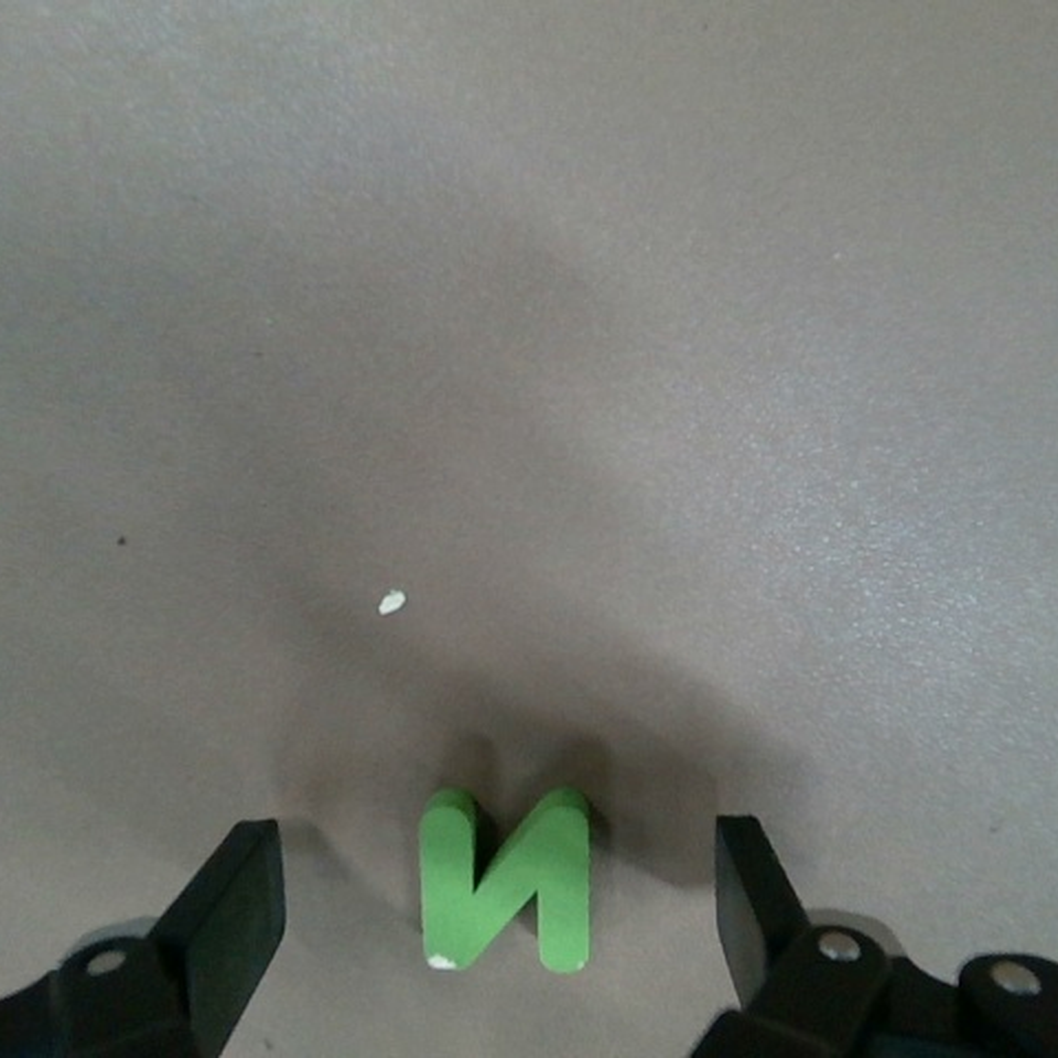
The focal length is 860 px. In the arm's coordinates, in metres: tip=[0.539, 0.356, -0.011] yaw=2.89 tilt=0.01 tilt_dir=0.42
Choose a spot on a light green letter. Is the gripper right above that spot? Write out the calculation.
Light green letter: at (541, 865)
Spot straight below the gripper: (497, 843)
Error right in the image ≈ 0.008 m
Error up in the image ≈ 0.003 m
Image right, in the arm's axes = (cos(yaw), sin(yaw)) = (cos(2.89), sin(2.89)) = (-0.969, 0.249)
Image up, in the arm's axes = (-sin(yaw), cos(yaw)) = (-0.249, -0.969)
Move = error right × image right + error up × image up = 0.008 × (-0.969, 0.249) + 0.003 × (-0.249, -0.969) = (-0.008, -0.001) m
New position = tip + move = (0.539, 0.356) + (-0.008, -0.001) = (0.531, 0.355) m
Distance to move = √((-0.008)² + (-0.001)²) = 0.008 m
Lined up (within 0.02 m)? 0.008 < 0.02, so yes
